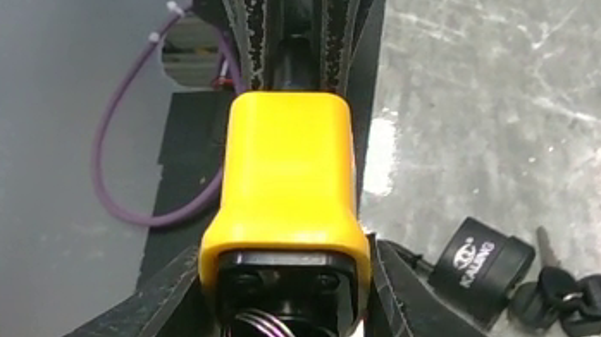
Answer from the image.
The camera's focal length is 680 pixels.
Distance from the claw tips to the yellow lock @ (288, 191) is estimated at 0.038 meters.
